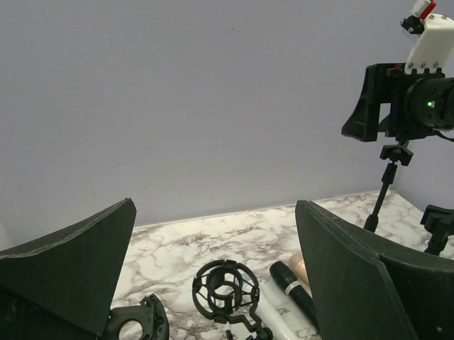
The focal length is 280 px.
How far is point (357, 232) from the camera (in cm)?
9.7
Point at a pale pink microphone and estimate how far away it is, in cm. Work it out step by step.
Pixel: (296, 265)
Opposite edges: (294, 254), (301, 280)
Size in the image = sqrt((301 - 294)^2 + (280 - 254)^2) = 27 px
Real size: about 5.8 cm
Depth = focal length * real size / size in the image = 280 * 5.8 / 27 = 60.1 cm
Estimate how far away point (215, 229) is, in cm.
77.2
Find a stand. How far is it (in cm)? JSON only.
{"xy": [398, 152], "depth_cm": 50.3}
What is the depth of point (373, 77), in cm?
35.2
